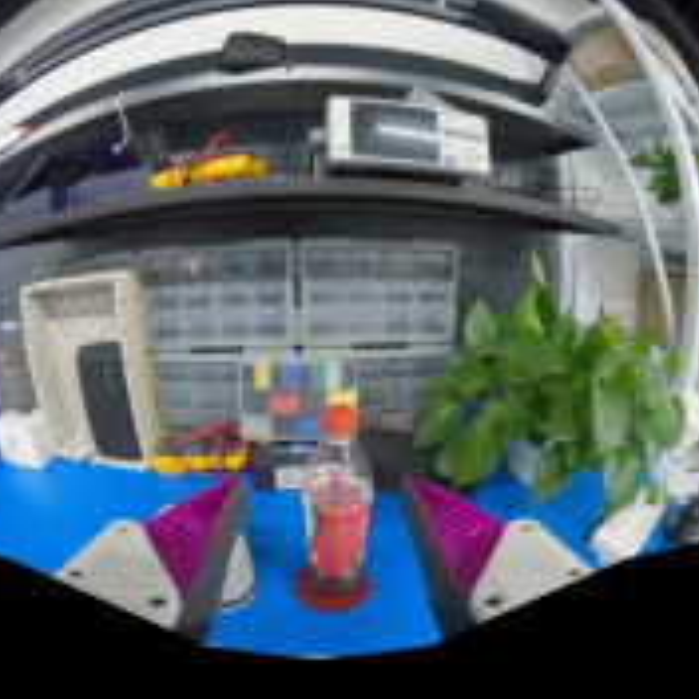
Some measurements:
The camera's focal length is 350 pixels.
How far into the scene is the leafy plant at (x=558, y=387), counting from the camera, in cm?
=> Looking through the camera, the leafy plant at (x=558, y=387) is about 40.3 centimeters away.
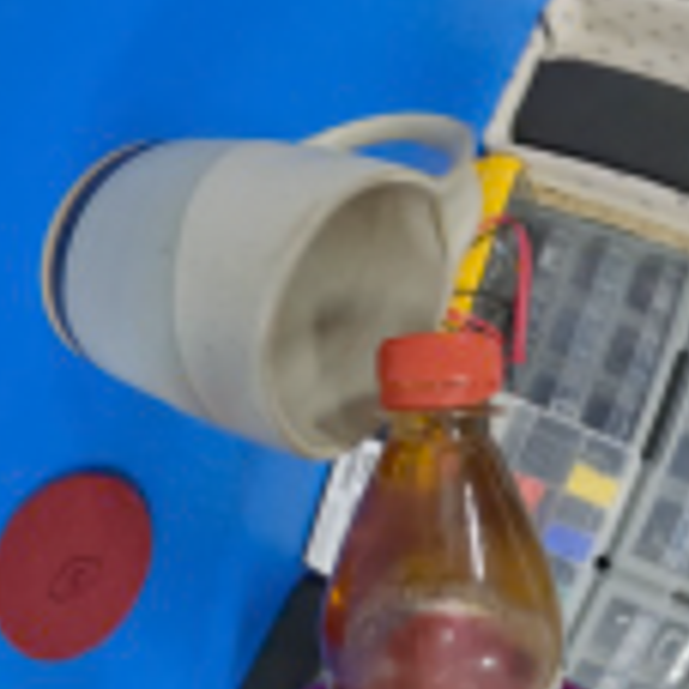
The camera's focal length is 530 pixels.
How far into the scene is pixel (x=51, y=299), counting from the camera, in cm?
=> Looking through the camera, pixel (x=51, y=299) is about 15.0 centimeters away.
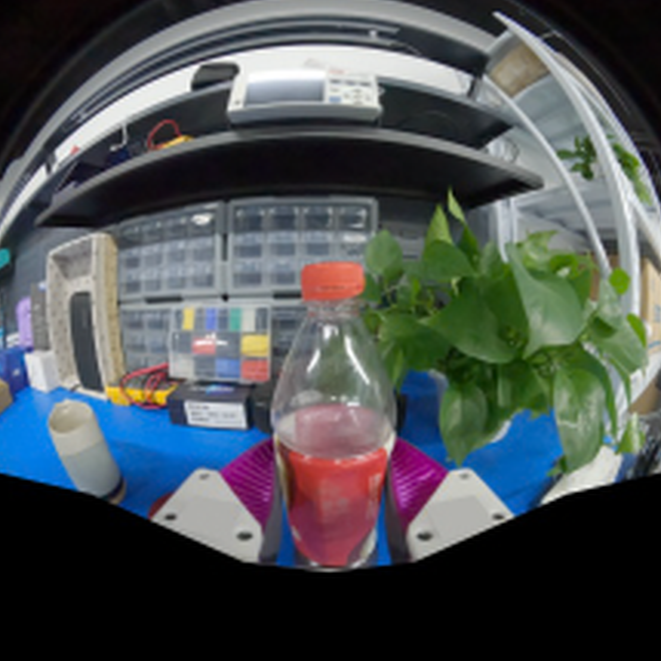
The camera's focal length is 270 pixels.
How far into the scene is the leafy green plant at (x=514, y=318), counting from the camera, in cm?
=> Looking through the camera, the leafy green plant at (x=514, y=318) is about 16.4 centimeters away.
